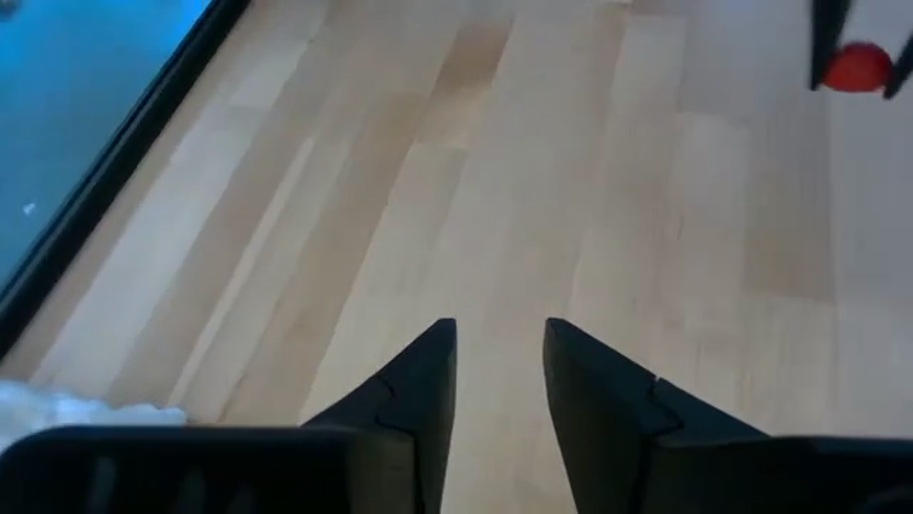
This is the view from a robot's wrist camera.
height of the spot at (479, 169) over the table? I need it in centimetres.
0.0 cm

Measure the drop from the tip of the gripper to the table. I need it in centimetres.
16.4 cm

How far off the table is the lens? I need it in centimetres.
27.0 cm

